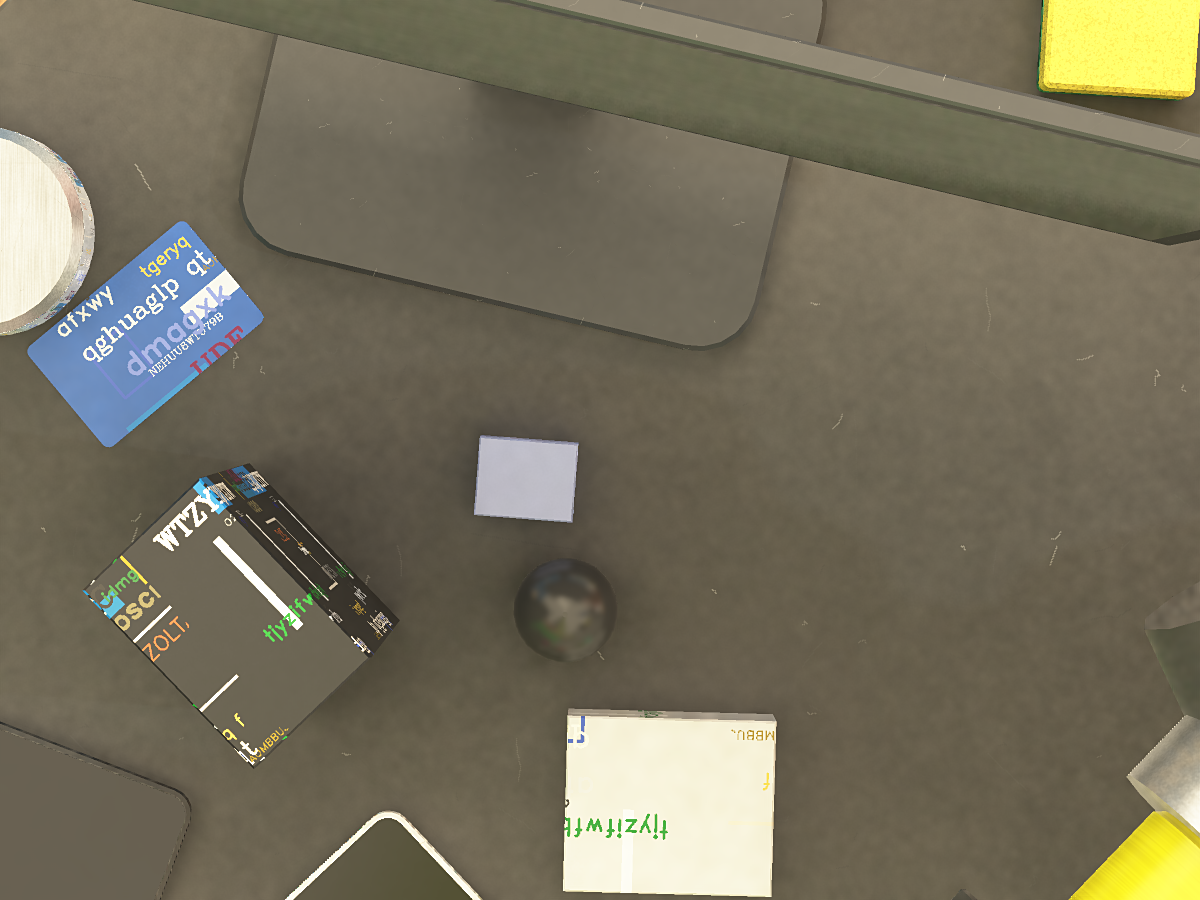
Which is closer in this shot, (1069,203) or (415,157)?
(1069,203)

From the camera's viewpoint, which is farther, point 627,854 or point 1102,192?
point 627,854

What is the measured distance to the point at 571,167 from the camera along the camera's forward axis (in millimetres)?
1259

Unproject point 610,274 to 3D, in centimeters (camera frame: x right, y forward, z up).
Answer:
(0.4, 126.0, 7.2)

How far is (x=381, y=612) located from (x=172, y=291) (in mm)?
161

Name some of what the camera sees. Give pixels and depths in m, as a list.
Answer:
- card (145, 334): 1.270 m

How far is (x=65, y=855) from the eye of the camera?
1269 millimetres

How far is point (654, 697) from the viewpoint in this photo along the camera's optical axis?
1275 mm

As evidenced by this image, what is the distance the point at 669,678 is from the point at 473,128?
0.242 meters

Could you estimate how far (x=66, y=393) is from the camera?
1.271 meters

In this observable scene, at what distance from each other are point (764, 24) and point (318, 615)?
32.3cm

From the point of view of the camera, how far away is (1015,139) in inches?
35.85

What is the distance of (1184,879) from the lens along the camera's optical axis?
105.5 cm

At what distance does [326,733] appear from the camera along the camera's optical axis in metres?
1.276

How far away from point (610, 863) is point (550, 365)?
0.207 meters

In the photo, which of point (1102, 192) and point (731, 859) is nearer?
point (1102, 192)

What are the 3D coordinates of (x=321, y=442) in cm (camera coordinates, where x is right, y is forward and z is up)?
(-11.6, 127.2, 0.3)

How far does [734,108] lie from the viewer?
1.025m
